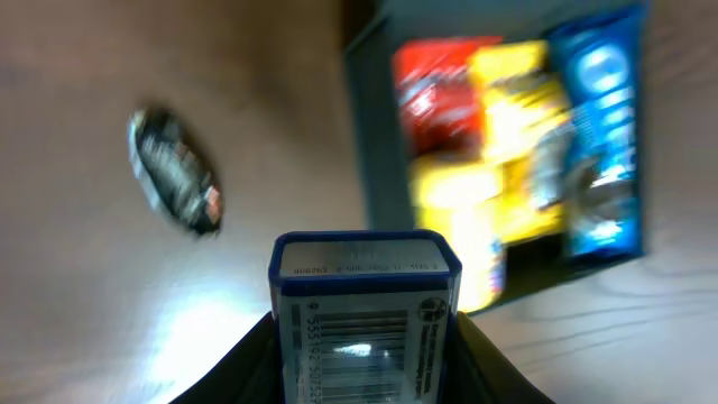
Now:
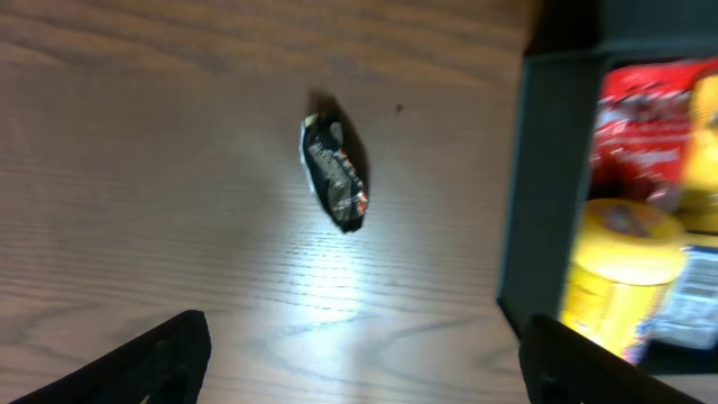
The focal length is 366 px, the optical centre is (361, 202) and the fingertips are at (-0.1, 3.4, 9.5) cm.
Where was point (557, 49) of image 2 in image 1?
[358, 32]
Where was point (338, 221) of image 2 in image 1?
[190, 224]
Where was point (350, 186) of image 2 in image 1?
[198, 184]
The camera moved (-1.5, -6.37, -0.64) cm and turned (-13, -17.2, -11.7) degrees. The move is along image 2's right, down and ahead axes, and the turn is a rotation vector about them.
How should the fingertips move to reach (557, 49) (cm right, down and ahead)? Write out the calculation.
Same point in image 1: (358, 32)
Lens distortion: small
Without the rotation = (358, 32) rotated by (13, 17.2, 11.7) degrees = (533, -83)
Parallax in y = -83 - 49 = -132 px
Pixels from centre = -83 - 202 = -285 px
Depth = (focal length * move down - pixels from centre * move ahead) / parallax = (366 * (-6.37) - (-285) * (-0.64)) / (-132) = (-2331.42 - 182.4) / (-132) = -2513.82 / (-132) = 19.0 cm
Right of the camera = (x - centre x) * depth / focal length = (557 - 361) * 19.0 / 366 = 10.2 cm
Down from the camera = (y - centre y) * depth / focal length = (49 - 202) * 19.0 / 366 = -7.9 cm
From the fingertips = (right, down, depth) - fingertips = (10.2, -7.9, 19.0) - (-0.1, 3.4, 9.5) = (10.3, -11.3, 9.5) cm
Would the fingertips close on that exact spot? no
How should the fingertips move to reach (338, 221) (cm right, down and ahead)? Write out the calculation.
Same point in image 1: (190, 224)
Lens distortion: small
Without the rotation = (190, 224) rotated by (13, 17.2, 11.7) degrees = (316, 120)
Parallax in y = 120 - 221 = -101 px
Pixels from centre = 120 - 202 = -82 px
Depth = (focal length * move down - pixels from centre * move ahead) / parallax = (366 * (-6.37) - (-82) * (-0.64)) / (-101) = (-2331.42 - 52.48) / (-101) = -2383.9 / (-101) = 23.6 cm
Right of the camera = (x - centre x) * depth / focal length = (338 - 361) * 23.6 / 366 = -1.5 cm
Down from the camera = (y - centre y) * depth / focal length = (221 - 202) * 23.6 / 366 = 1.2 cm
From the fingertips = (right, down, depth) - fingertips = (-1.5, 1.2, 23.6) - (-0.1, 3.4, 9.5) = (-1.4, -2.2, 14.1) cm
Would the fingertips close on that exact spot? no
